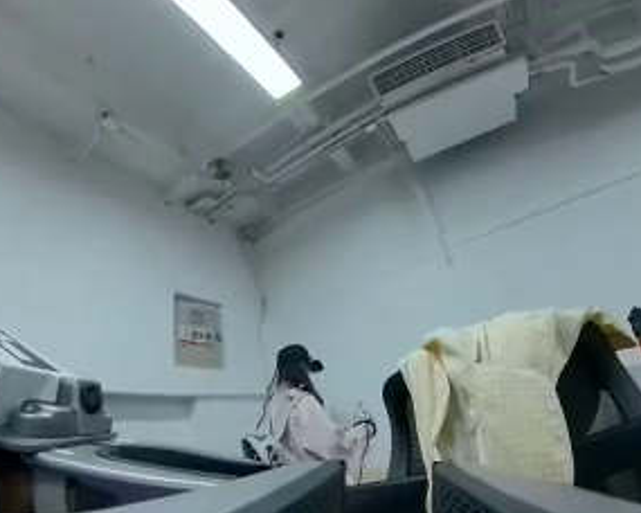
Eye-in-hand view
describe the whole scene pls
Low-angle view of a room with pale walls and exposed pipes and ducts along the ceiling. A person with long hair is near the far corner, and there are dark chairs on the right, one with a garment draped over it. Some grey and white equipment sits at the lower left.
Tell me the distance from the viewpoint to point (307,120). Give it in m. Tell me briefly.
That's 2.61 metres.
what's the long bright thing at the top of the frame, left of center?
a ceiling light
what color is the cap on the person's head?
The cap is black.
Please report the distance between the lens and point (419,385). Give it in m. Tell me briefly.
Close to 0.32 metres.
